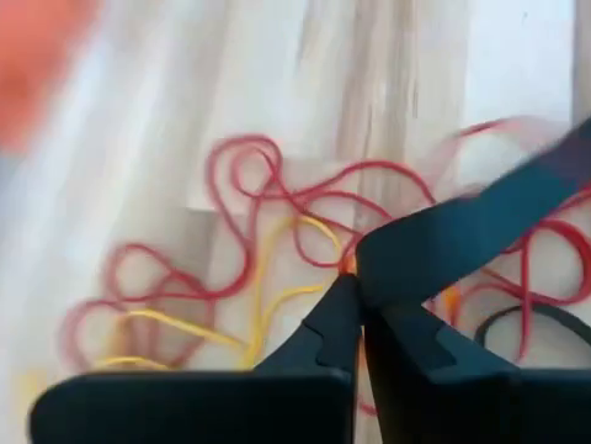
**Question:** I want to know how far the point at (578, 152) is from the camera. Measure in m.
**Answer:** around 0.162 m

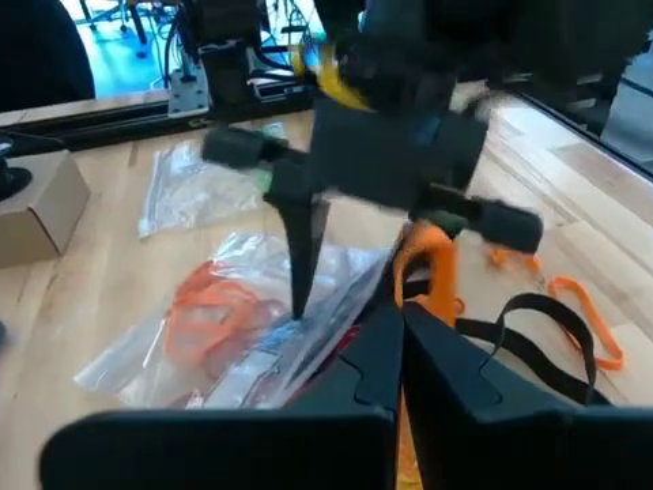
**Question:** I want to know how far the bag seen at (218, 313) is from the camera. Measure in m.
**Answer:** around 0.324 m

